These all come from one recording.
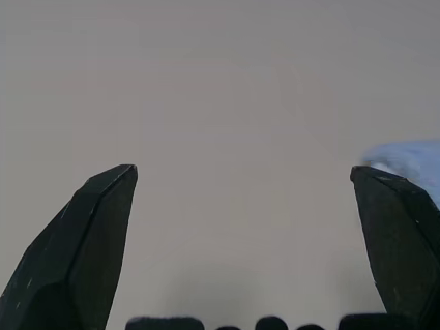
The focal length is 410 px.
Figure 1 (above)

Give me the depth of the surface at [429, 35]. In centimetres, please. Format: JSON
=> {"answer_cm": 45.0}
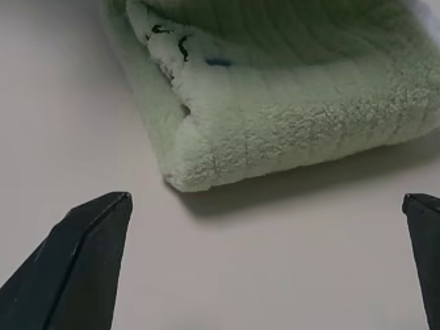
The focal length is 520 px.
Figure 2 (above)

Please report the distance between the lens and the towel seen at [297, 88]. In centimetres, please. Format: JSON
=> {"answer_cm": 19.8}
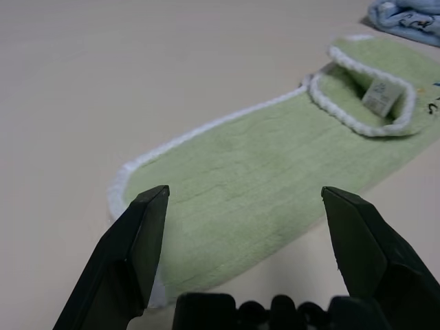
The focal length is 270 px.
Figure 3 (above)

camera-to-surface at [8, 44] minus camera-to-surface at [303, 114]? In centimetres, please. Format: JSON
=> {"answer_cm": 6.8}
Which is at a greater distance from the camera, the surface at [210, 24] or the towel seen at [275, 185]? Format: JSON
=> {"answer": "surface at [210, 24]"}
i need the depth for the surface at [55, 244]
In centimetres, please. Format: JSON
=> {"answer_cm": 16.1}
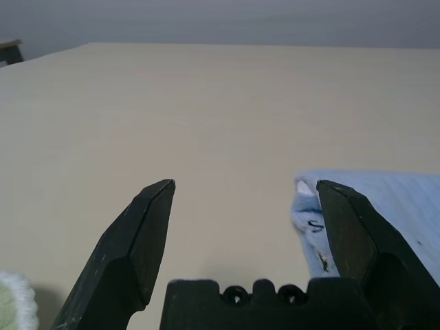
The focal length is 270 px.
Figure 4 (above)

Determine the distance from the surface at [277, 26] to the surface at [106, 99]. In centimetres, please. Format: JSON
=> {"answer_cm": 54.8}
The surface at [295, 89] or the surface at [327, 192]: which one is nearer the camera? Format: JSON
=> {"answer": "surface at [327, 192]"}
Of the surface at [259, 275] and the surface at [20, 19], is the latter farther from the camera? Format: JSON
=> {"answer": true}
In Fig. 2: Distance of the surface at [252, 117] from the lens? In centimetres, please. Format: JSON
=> {"answer_cm": 18.9}
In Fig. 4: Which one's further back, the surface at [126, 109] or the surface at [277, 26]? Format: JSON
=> {"answer": "surface at [277, 26]"}
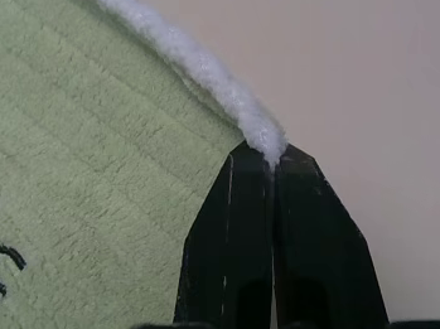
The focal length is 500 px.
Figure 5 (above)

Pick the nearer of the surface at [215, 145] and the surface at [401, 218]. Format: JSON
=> {"answer": "surface at [215, 145]"}
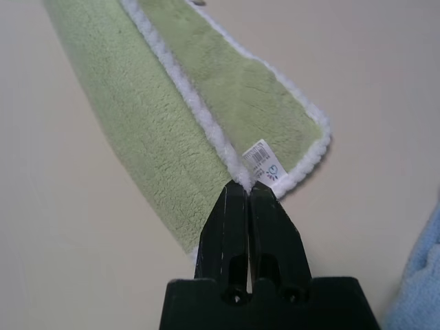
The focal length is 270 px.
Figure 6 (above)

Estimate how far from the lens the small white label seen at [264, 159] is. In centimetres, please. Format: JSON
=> {"answer_cm": 16.6}
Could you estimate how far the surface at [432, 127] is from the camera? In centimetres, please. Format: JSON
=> {"answer_cm": 22.7}
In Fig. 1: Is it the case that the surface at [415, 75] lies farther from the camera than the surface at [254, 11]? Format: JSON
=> {"answer": false}
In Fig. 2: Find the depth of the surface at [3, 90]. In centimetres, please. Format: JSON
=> {"answer_cm": 24.0}
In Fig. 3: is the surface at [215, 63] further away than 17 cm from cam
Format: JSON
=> {"answer": true}
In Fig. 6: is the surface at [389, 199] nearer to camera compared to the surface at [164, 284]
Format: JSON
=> {"answer": false}
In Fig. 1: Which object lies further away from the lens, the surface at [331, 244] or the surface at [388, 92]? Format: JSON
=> {"answer": "surface at [388, 92]"}
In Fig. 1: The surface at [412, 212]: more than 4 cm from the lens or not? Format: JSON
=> {"answer": true}
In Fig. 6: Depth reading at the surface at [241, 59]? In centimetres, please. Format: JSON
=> {"answer_cm": 20.2}
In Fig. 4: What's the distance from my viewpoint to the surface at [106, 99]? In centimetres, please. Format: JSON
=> {"answer_cm": 49.2}
